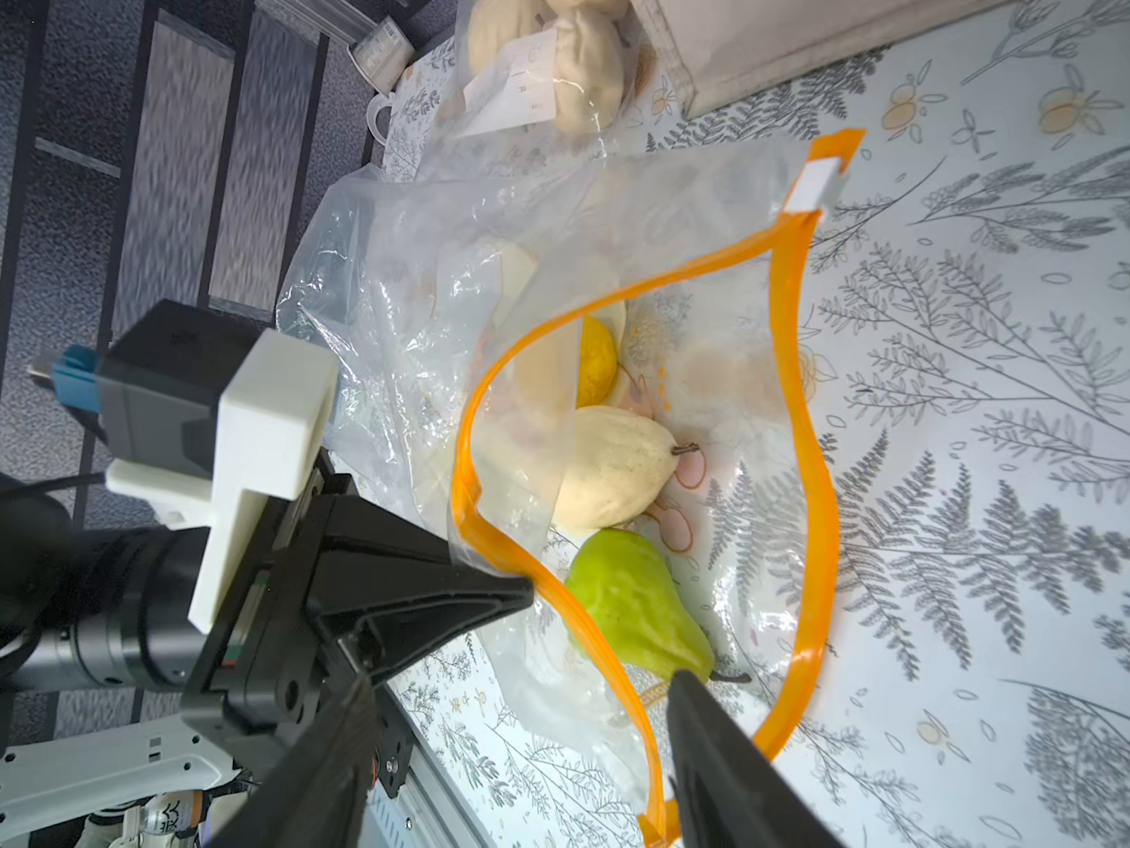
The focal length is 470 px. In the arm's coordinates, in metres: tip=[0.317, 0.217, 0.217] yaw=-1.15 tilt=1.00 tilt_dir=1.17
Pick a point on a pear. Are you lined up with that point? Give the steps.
Pear: pixel (635, 610)
Going straight down, the gripper lands at: (822, 604)
Error right in the image ≈ -0.077 m
Error up in the image ≈ -0.007 m
Image right, in the arm's axes = (cos(yaw), sin(yaw)) = (cos(-1.15), sin(-1.15)) = (0.408, -0.913)
Image up, in the arm's axes = (-sin(yaw), cos(yaw)) = (0.913, 0.408)
Move = error right · image right + error up · image up = -0.077 · (0.408, -0.913) + (-0.007) · (0.913, 0.408) = (-0.038, 0.067) m
Goal = tip + move = (0.317, 0.217) + (-0.038, 0.067) = (0.279, 0.284) m
Length of the move = √((-0.038)² + 0.067²) = 0.077 m
Lined up (within 0.02 m)? 0.077 ≥ 0.02, so no
